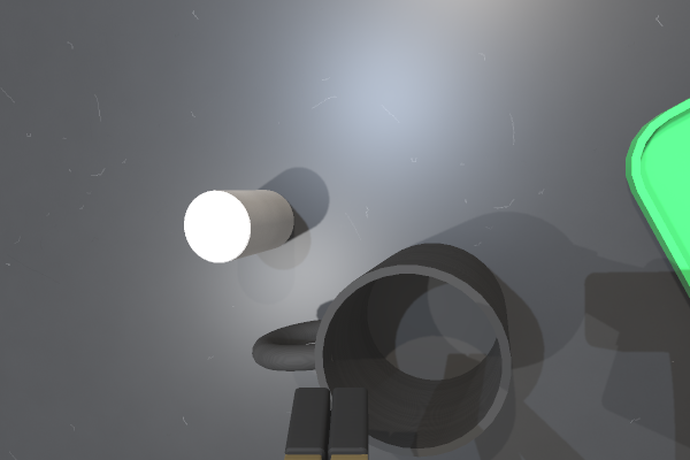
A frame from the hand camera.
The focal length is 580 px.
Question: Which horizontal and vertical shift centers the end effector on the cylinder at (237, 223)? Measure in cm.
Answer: 4 cm to the left, 1 cm up.

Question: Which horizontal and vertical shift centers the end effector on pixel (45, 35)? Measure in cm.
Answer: 16 cm to the left, 6 cm up.

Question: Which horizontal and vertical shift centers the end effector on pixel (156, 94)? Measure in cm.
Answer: 10 cm to the left, 4 cm up.

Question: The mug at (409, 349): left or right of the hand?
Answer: Right.

